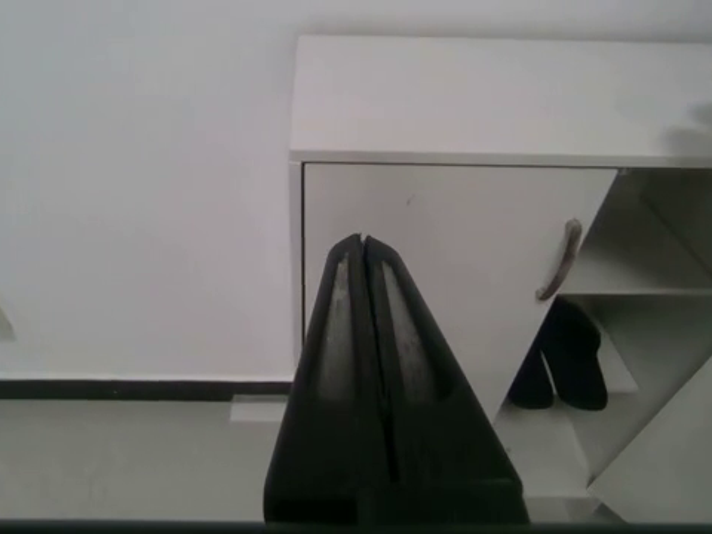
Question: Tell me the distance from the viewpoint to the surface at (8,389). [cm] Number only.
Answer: 102.2

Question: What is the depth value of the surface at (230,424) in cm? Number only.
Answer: 106.4

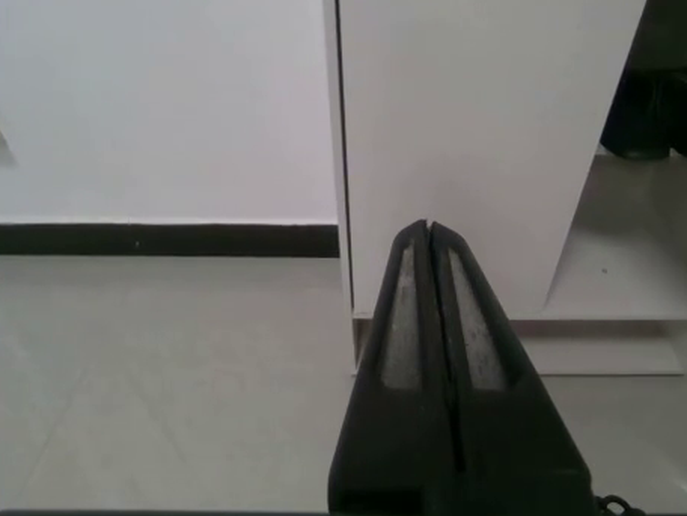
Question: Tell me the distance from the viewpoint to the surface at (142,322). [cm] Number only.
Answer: 88.9

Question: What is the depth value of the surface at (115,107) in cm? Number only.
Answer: 80.7

